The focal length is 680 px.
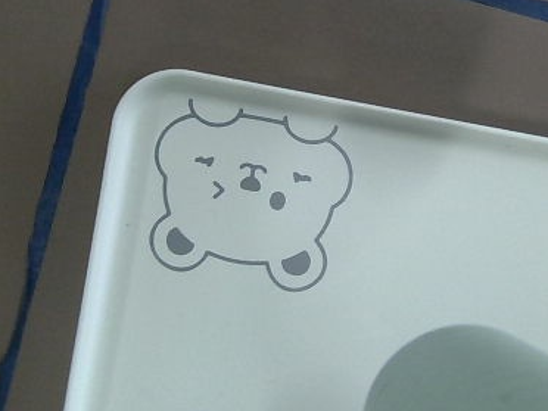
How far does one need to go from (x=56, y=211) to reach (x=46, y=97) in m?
0.060

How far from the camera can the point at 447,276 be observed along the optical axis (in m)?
0.363

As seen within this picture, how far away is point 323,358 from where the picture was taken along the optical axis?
1.222 feet

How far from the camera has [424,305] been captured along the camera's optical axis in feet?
1.201

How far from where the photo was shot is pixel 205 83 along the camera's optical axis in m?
0.346

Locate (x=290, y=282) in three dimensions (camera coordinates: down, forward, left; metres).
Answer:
(0.041, 0.367, -0.009)

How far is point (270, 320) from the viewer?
1.214 ft

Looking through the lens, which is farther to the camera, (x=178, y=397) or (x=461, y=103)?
(x=178, y=397)

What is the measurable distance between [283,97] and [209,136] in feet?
0.143

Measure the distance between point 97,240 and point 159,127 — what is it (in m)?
0.067

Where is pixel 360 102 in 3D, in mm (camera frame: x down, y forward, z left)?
(-53, 348, -45)

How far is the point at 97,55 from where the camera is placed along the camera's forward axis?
1.162ft

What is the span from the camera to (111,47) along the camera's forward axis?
35.3cm

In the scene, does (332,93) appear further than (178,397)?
No

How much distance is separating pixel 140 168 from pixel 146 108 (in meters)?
0.032

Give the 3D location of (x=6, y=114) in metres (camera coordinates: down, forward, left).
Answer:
(-0.048, 0.361, 0.140)

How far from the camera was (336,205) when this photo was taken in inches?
14.15

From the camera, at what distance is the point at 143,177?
0.359 m

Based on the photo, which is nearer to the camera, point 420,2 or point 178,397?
point 420,2

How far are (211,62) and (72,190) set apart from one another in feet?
0.327

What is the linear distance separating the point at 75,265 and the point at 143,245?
0.039 meters
